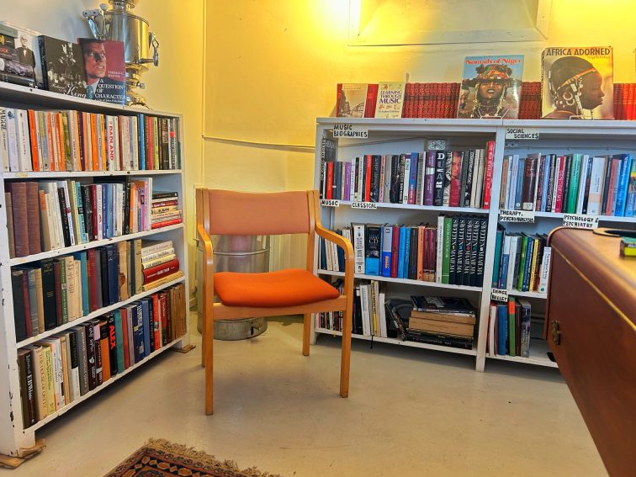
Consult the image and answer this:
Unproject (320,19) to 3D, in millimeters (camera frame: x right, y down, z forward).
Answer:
(12, -1254, 2608)

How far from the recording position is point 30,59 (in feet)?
4.85

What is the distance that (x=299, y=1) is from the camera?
2.63 metres

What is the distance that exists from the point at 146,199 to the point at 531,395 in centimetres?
187

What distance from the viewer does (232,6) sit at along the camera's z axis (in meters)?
2.74

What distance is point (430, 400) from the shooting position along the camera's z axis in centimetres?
191

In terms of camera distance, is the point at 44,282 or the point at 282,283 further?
the point at 282,283

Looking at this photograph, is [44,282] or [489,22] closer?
[44,282]

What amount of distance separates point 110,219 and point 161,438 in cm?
84

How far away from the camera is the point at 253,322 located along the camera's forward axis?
250cm

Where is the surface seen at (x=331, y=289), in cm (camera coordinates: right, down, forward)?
(5, 20, 182)

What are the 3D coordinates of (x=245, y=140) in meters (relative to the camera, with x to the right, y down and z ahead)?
(-0.45, -0.61, 2.82)

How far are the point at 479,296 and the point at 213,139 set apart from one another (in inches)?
72.5

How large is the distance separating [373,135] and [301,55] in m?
0.65

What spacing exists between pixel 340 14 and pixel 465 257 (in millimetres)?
1528

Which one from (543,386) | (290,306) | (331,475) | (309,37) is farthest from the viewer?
(309,37)

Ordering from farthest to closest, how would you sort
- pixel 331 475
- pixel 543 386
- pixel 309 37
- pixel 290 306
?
1. pixel 309 37
2. pixel 543 386
3. pixel 290 306
4. pixel 331 475

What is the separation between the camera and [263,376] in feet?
6.75

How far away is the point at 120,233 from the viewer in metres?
1.85

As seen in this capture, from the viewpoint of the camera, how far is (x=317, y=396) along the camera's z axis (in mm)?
1894

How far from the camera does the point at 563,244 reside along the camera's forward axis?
3.24 feet

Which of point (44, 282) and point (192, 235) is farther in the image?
point (192, 235)

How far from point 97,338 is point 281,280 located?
744 millimetres
